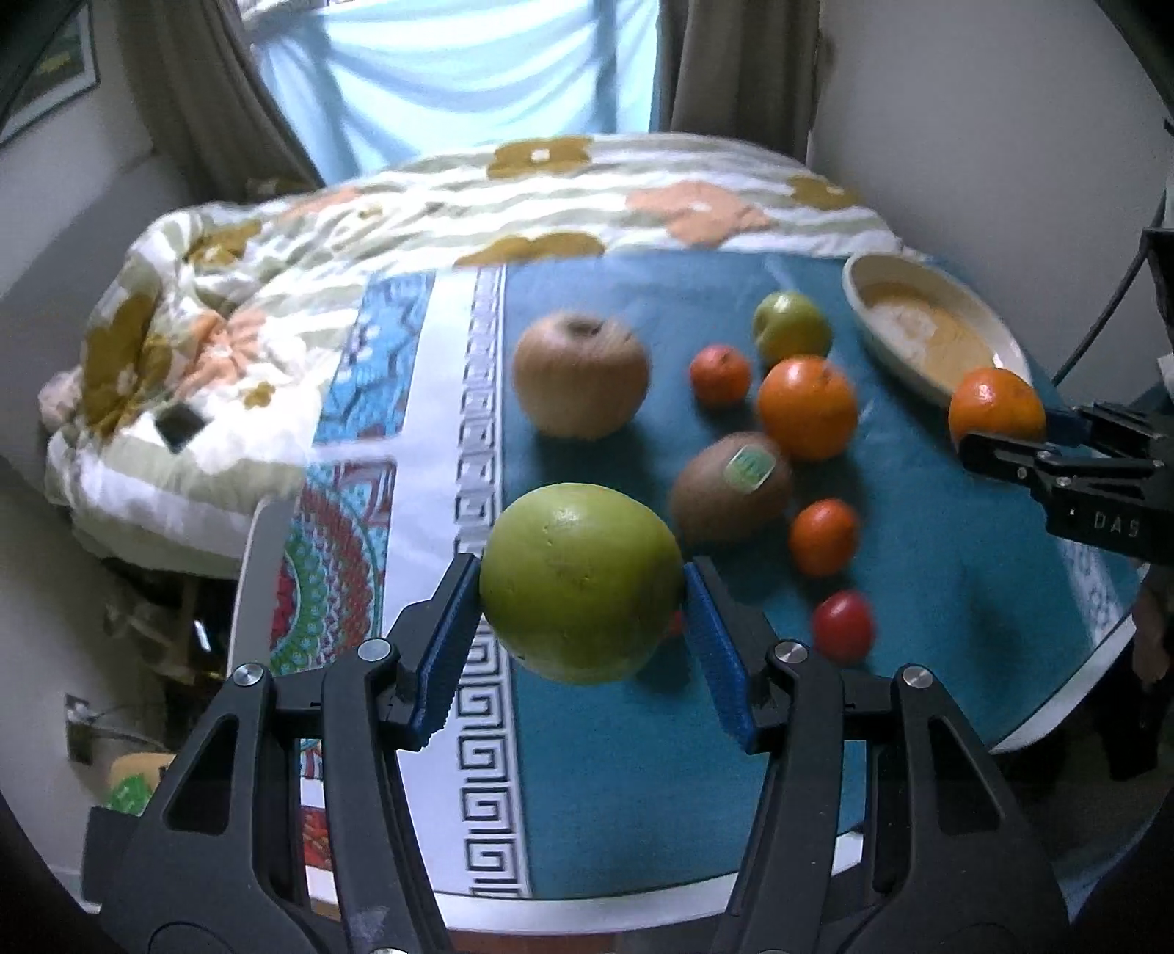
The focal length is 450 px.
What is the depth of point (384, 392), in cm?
27.7
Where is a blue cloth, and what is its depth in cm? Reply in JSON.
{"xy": [385, 84], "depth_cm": 98.6}
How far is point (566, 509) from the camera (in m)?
0.105
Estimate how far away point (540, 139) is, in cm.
101.2
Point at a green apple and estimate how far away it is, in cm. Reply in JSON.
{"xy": [580, 568], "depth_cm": 9.7}
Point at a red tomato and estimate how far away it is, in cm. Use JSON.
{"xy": [841, 621], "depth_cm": 16.5}
